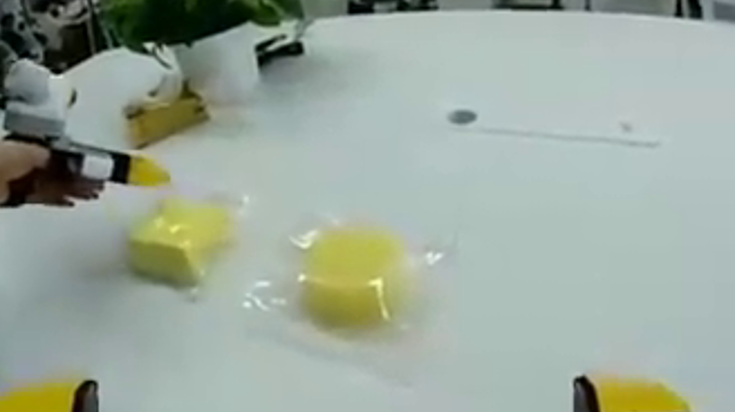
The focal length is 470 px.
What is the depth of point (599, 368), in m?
0.26
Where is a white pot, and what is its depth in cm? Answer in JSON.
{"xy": [220, 63], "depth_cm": 78.2}
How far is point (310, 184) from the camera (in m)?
0.53
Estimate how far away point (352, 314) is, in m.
0.34
